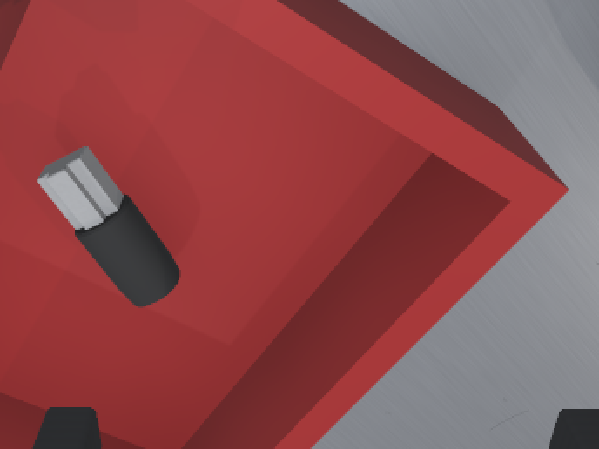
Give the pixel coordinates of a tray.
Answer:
(206, 160)

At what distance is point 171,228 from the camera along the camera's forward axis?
15.7 centimetres

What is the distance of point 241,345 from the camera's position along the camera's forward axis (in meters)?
0.18

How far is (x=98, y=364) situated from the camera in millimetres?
181

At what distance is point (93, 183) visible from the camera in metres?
0.14

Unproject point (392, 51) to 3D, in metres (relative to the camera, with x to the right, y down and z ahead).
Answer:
(0.018, -0.033, 0.122)

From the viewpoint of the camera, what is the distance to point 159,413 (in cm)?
19.2

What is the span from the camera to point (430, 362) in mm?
191

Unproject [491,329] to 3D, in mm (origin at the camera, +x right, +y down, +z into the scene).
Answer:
(54, 30, 185)

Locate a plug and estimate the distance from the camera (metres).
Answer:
(110, 227), 0.140 metres

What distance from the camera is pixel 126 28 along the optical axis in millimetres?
130

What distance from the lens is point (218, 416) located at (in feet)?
0.61
